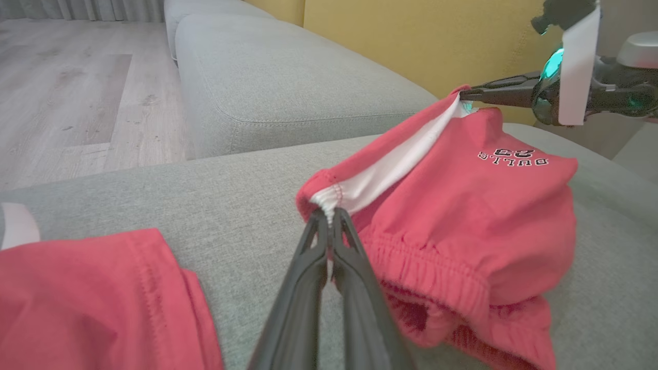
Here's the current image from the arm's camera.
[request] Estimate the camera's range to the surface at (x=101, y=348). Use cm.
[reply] 8.9 cm
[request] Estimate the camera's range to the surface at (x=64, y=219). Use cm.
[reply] 15.2 cm
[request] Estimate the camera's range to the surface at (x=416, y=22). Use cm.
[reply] 72.7 cm
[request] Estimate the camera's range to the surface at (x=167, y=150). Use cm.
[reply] 84.7 cm
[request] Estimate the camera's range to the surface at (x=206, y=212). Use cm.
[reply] 17.2 cm
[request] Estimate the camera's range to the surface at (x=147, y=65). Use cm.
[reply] 147.8 cm
